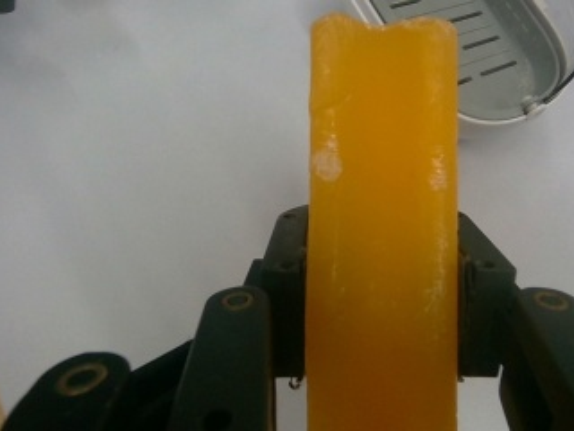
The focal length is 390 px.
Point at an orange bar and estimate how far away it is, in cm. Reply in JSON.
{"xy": [381, 297], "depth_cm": 7.6}
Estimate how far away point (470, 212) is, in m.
0.21
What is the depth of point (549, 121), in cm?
21.5
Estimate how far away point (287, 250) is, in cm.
8.7
